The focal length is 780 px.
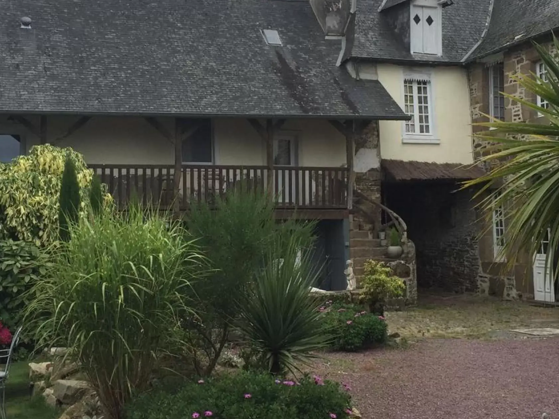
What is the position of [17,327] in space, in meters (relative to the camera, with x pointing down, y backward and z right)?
(1.59, -10.59, -3.54)

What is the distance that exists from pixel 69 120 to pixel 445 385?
32.0 feet

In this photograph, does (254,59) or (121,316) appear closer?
(121,316)

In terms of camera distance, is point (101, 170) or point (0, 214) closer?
point (0, 214)

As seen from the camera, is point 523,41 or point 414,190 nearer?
point 523,41

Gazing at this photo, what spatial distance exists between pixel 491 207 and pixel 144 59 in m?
13.0

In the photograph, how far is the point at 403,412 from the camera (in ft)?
25.5

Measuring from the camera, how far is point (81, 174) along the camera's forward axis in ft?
41.9

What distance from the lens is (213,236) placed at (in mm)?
7462

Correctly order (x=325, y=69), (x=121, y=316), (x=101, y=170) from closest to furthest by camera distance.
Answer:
(x=121, y=316) → (x=101, y=170) → (x=325, y=69)

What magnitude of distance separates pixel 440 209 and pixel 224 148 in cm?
634

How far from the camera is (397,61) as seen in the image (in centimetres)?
1839

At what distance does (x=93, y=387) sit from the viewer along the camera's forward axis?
6.95 metres

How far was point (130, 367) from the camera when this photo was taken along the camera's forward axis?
6887 mm

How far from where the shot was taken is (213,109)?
15906 mm

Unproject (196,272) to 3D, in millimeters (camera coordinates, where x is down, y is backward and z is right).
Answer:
(583, -7249, -769)

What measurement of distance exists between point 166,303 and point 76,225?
59.4 inches

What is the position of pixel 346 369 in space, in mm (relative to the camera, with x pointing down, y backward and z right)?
(1960, -9756, 814)

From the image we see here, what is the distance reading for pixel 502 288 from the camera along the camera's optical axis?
18606 mm

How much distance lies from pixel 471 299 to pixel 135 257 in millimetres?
13026

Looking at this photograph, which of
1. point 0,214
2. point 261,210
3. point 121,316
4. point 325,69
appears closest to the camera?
point 121,316

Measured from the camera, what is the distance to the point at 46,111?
14.5 m

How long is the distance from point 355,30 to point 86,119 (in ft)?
23.1
